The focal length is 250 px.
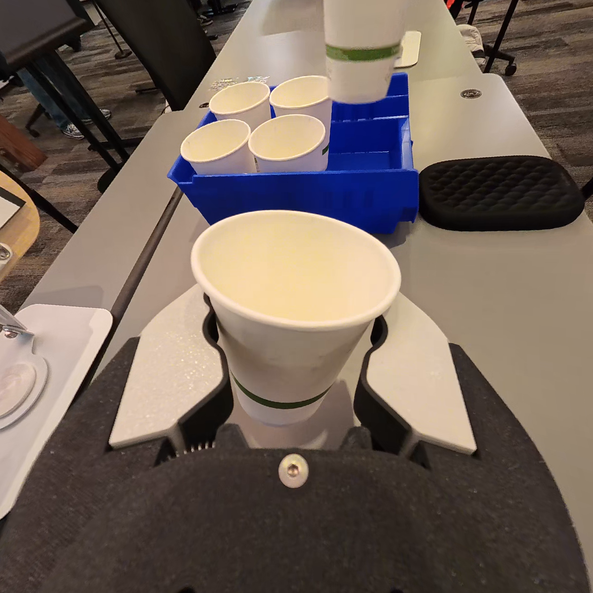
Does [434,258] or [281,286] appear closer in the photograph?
[281,286]

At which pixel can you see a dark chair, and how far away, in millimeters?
[160, 41], 861 millimeters

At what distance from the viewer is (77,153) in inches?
85.93

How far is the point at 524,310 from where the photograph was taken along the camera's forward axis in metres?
0.259

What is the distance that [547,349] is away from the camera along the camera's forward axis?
0.237m

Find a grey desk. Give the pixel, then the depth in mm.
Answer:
[481,288], 278 mm

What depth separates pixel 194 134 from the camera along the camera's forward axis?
319 millimetres

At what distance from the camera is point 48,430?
0.264m

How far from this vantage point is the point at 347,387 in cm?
24.7

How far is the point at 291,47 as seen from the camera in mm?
819

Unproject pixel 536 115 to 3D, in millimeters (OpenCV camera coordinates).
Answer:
(1451, -1095, 1504)

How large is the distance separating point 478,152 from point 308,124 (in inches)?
11.26

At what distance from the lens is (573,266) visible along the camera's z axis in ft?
0.902

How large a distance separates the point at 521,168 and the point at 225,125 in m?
0.396

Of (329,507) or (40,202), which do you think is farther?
(40,202)

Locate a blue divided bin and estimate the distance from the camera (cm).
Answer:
[369,189], 26.8 cm

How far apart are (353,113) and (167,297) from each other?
0.395 m

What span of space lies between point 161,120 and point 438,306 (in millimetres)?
748

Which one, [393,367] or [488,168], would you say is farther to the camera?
[488,168]

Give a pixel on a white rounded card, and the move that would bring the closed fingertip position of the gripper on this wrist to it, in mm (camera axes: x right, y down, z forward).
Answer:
(409, 48), offset (308, -667, 532)

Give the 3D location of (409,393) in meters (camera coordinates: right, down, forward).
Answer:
(0.032, 0.027, 0.070)
